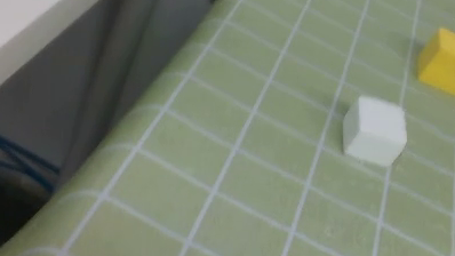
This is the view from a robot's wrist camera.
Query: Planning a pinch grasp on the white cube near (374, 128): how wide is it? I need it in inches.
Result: Best guess: 1.8 inches.
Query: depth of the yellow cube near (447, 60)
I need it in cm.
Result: Roughly 57.1 centimetres.
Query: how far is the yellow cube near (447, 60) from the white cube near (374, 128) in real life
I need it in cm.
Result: About 14.8 centimetres.
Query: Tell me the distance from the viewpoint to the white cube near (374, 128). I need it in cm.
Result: Maybe 45.5 centimetres.
